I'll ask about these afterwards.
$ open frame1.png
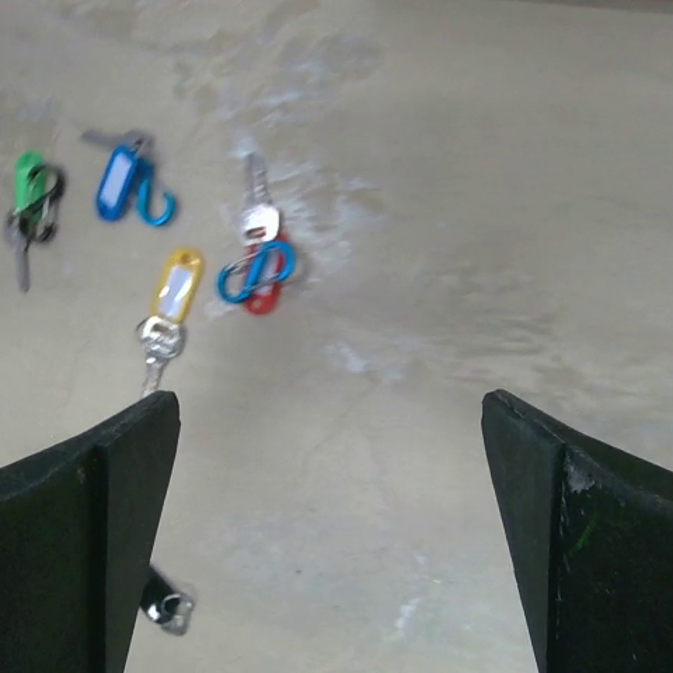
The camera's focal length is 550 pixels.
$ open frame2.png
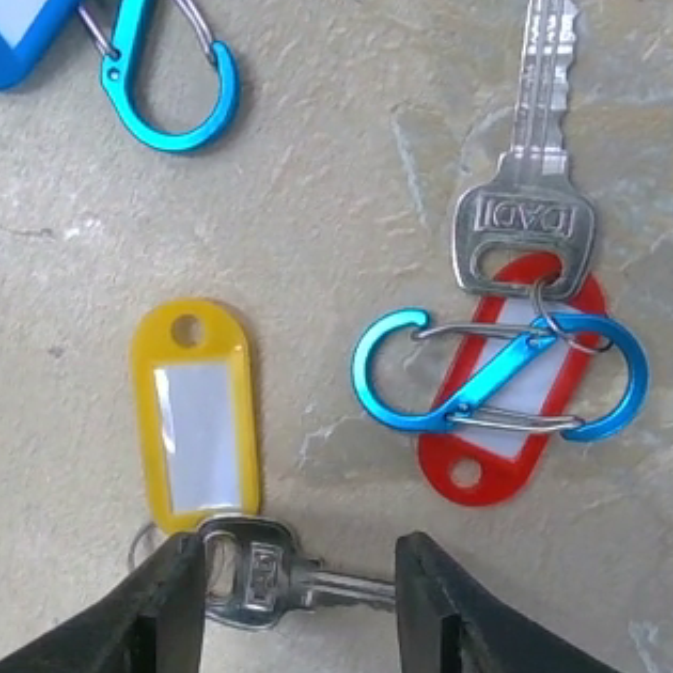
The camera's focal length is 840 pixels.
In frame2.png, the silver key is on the right.
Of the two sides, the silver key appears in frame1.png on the left.
